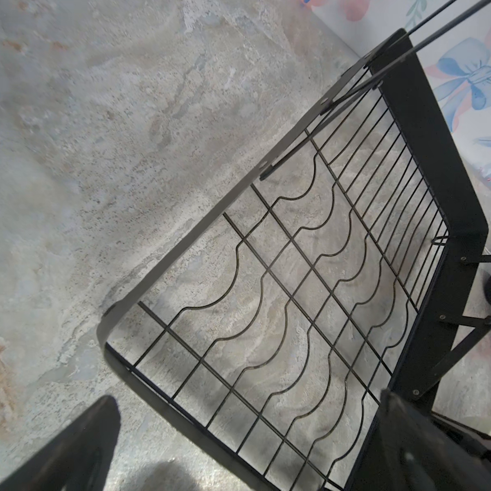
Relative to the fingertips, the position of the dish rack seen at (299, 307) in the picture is higher.
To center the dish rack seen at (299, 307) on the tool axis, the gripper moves 4.9 centimeters right and 8.7 centimeters down.
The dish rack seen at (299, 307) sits 27.8 centimeters from the camera.
